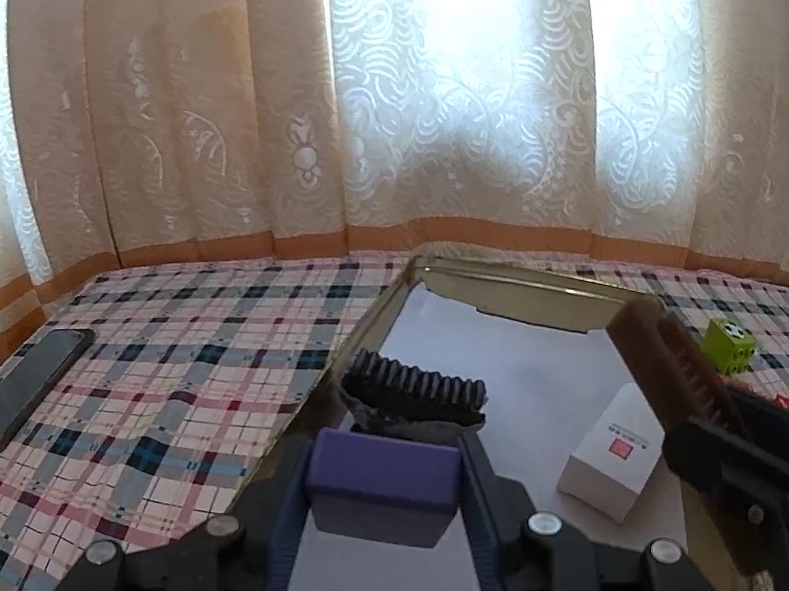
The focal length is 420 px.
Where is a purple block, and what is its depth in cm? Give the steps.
Location: (370, 488)
Opposite edges: (307, 477), (458, 500)
Size in the image = sqrt((458 - 307)**2 + (500 - 477)**2) = 153 px
Actual size ~ 3.7 cm
Distance = focal length * actual size / size in the image = 420 * 3.7 / 153 = 10.2 cm
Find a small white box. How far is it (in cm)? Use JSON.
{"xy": [609, 466], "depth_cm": 16.7}
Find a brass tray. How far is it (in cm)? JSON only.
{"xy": [533, 296], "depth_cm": 30.5}
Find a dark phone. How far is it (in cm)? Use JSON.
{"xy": [32, 370], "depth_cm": 28.2}
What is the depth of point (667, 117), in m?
0.320
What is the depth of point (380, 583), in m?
0.151
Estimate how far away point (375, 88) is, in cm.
34.2
